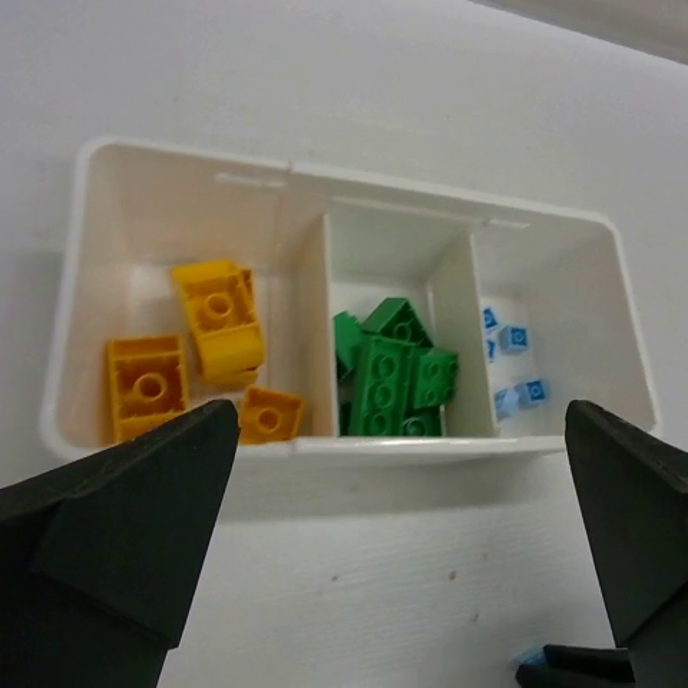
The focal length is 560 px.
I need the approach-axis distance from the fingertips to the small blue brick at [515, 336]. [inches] 6.7in
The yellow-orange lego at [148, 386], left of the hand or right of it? Left
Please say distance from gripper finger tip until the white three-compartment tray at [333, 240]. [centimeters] 19.8cm
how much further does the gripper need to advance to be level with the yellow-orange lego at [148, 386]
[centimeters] 7.2cm
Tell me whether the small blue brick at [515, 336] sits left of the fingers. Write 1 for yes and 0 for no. 0
